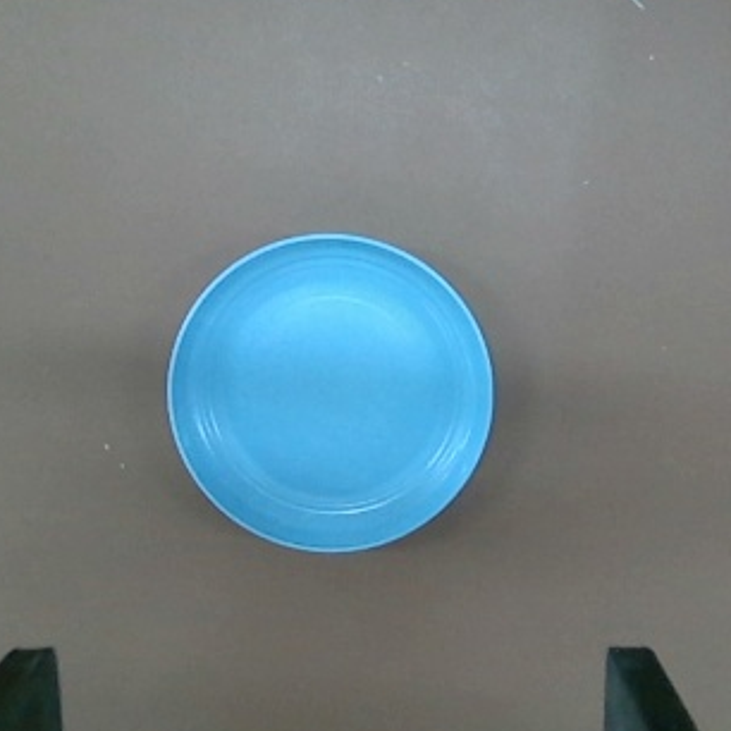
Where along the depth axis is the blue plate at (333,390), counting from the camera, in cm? From the viewpoint of this photo, the blue plate at (333,390) is 58.2 cm away.
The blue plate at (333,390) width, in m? Side to side, the width of the blue plate at (333,390) is about 0.199 m.
